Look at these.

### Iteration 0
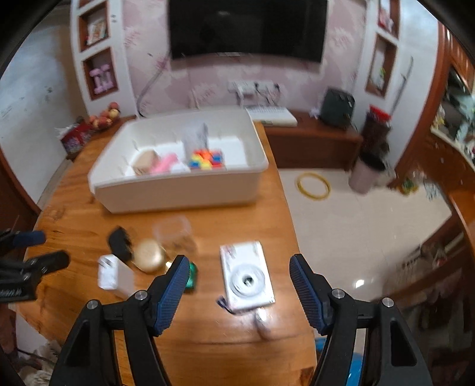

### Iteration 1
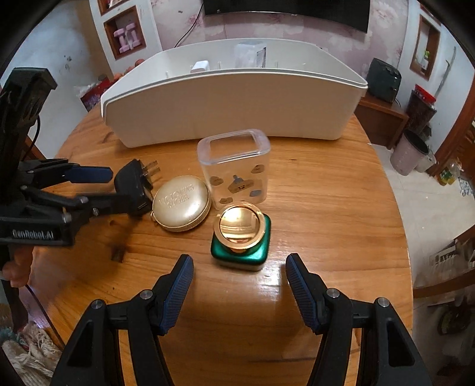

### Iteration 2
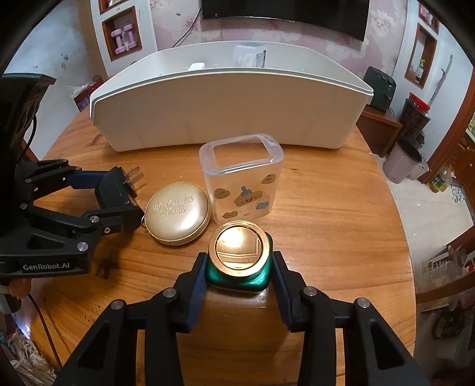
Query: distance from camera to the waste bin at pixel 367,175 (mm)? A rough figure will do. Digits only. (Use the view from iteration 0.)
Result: 1080
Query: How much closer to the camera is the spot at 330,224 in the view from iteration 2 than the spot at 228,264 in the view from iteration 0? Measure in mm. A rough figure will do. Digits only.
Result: 88
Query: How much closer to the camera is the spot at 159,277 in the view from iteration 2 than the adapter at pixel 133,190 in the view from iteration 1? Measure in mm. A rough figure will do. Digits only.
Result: 28
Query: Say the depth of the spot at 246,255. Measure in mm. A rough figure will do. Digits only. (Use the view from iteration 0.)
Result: 235
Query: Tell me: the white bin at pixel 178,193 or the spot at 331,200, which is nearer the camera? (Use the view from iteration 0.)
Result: white bin at pixel 178,193
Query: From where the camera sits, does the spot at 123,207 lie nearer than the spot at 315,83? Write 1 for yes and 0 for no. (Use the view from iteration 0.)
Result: 1
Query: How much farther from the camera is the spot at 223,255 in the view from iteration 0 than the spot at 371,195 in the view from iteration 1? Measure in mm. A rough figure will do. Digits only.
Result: 81
